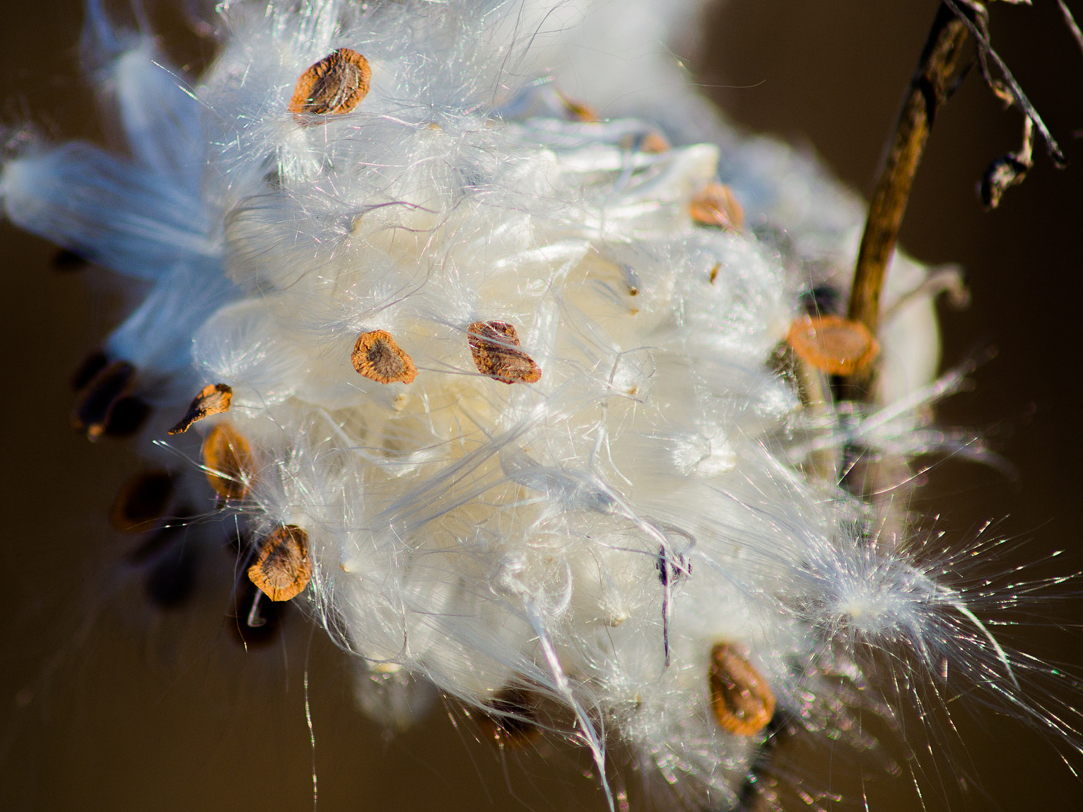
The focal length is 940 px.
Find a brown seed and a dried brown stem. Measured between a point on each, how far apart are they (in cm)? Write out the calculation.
Brown seed: pixel (738, 692), depth: about 6.9 cm
Dried brown stem: pixel (901, 173), depth: about 7.0 cm
Gap across the image: about 4.0 cm
Depth gap = 7.0 - 6.9 = 0.1 cm
Straight-line distance = sqrt(gap across the image^2 + depth gap^2) = sqrt(4.0^2 + 0.1^2) = 4.0 cm
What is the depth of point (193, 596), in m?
0.087
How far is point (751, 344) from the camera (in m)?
0.070
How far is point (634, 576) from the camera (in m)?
0.065
